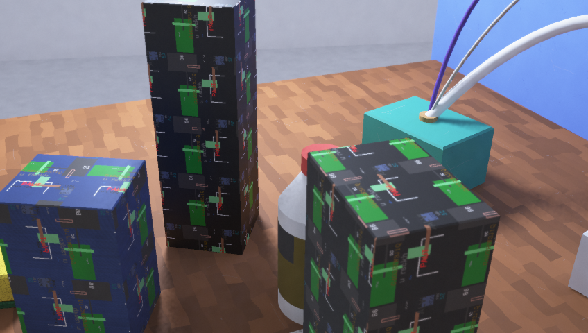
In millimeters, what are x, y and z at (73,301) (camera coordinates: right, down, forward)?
(-148, 91, 417)

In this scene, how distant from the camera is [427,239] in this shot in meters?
0.293

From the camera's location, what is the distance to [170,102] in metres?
0.481

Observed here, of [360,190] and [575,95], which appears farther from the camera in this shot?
[575,95]

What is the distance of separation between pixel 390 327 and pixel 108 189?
0.200m

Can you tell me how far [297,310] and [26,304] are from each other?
7.47 inches

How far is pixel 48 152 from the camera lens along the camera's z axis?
0.706 meters

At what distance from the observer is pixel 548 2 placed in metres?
0.770

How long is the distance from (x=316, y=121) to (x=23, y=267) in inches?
17.83

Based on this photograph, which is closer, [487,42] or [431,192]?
[431,192]

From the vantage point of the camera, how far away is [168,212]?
0.531m

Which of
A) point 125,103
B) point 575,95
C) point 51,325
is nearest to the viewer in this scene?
point 51,325

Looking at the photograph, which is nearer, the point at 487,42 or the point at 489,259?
the point at 489,259

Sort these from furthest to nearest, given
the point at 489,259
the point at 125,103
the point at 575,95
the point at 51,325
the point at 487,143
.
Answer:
1. the point at 125,103
2. the point at 575,95
3. the point at 487,143
4. the point at 51,325
5. the point at 489,259

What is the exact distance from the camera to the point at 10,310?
47.5 cm

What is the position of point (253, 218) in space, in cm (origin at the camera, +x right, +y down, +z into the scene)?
(-3.7, 4.8, 57.3)

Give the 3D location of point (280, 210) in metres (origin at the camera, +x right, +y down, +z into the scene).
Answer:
(-0.010, 0.031, 0.437)

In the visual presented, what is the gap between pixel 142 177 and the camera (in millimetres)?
432

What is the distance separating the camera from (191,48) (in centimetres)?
45.7

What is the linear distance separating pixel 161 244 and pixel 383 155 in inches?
10.65

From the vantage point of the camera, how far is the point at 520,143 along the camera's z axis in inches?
29.13

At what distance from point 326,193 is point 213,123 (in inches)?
6.86

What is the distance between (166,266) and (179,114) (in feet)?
0.437
